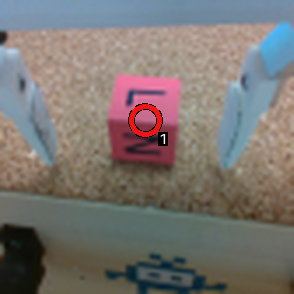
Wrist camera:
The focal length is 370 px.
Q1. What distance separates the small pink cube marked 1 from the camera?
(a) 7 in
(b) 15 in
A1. a

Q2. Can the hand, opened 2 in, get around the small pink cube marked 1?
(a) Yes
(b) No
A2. a

